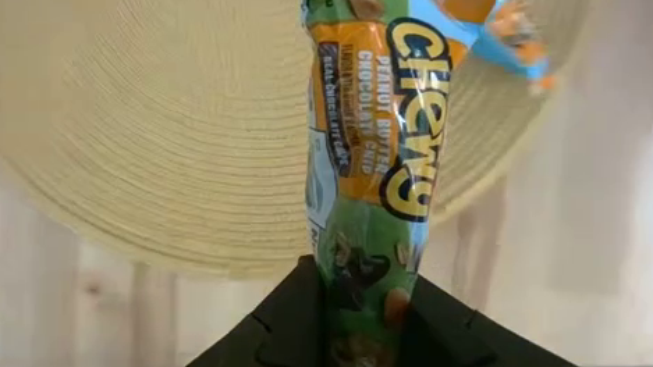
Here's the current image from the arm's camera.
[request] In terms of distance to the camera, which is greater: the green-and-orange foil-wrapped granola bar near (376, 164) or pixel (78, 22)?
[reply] The more distant is pixel (78, 22).
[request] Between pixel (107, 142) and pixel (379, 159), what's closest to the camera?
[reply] I'd say pixel (379, 159).
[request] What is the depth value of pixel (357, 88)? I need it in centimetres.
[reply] The camera is 7.5 centimeters from pixel (357, 88).
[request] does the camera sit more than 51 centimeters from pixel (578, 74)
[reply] no
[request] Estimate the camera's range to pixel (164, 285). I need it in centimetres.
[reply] That's 24.8 centimeters.
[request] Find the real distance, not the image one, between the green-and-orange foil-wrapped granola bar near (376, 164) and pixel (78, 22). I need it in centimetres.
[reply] Straight line: 22.9 centimeters.
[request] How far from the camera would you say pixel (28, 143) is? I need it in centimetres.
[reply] Close to 24.1 centimeters.
